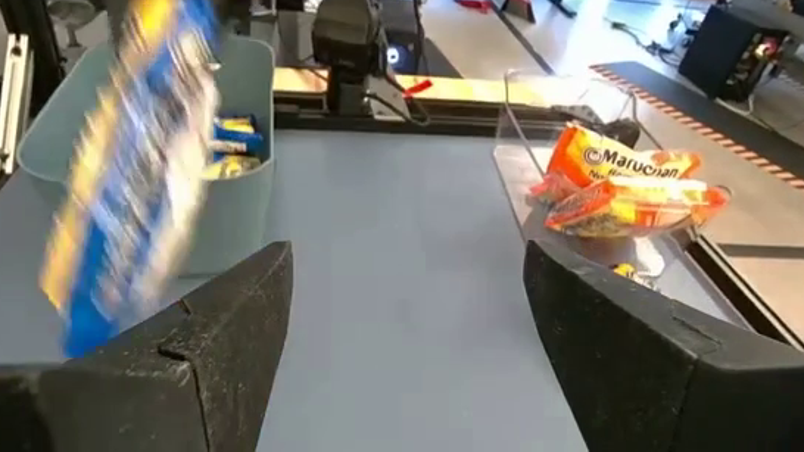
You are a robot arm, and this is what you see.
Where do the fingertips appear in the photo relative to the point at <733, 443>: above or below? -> Above.
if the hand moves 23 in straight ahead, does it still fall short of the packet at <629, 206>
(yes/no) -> No.
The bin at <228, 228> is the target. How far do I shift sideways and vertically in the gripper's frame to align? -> 12.7 cm to the left / 11.2 cm down.
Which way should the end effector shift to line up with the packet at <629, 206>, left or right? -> Right.
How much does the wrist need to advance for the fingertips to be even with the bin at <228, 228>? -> 24.8 cm.
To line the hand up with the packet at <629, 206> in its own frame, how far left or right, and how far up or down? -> 21.1 cm to the right / 11.0 cm down.
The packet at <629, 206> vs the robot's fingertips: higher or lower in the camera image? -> Higher.
